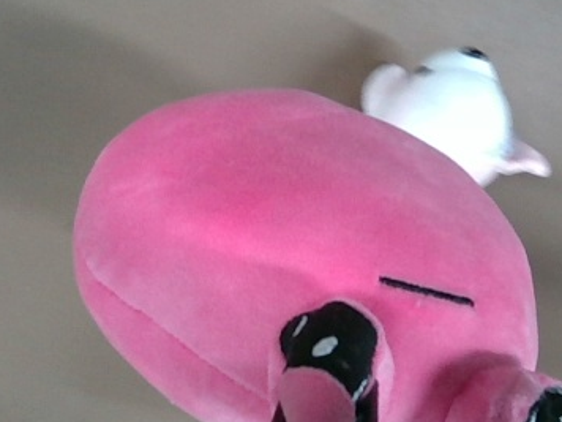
How far does the camera sit from the surface at (127, 337)? Roughly is fine. Use a full sentence. -> Seen from the camera, the surface at (127, 337) lies at a depth of 21 centimeters.
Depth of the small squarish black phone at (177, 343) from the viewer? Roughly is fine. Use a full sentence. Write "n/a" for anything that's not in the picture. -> n/a
Give a pixel on any toy, and its distance along the optical axis in cm. Write "n/a" for anything that's not in the picture. -> (299, 245), 19 centimeters
Which object lies further away from the lens, the surface at (472, 111) or the surface at (531, 206)? Use a full sentence. -> Comparing how far the surface at (472, 111) and the surface at (531, 206) are from the camera, the farther is the surface at (531, 206).
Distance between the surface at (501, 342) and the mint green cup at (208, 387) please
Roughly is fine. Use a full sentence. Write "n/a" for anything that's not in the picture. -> n/a
